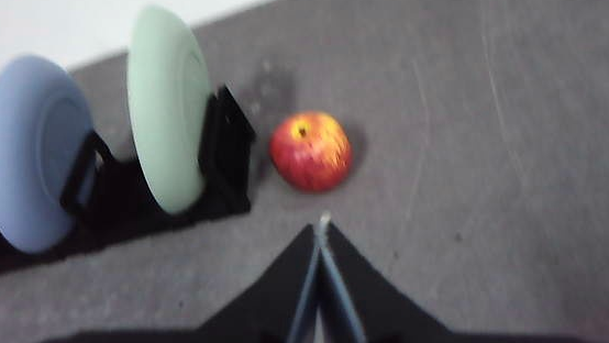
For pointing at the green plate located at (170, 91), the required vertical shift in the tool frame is down.
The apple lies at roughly 17.3 inches from the camera.
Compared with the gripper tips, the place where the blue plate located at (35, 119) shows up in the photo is higher.
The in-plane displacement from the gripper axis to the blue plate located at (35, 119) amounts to 10.3 inches to the left and 2.9 inches down.
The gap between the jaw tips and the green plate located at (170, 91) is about 11.7 inches.
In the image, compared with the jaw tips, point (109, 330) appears lower.
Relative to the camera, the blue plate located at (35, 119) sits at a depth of 17.9 inches.
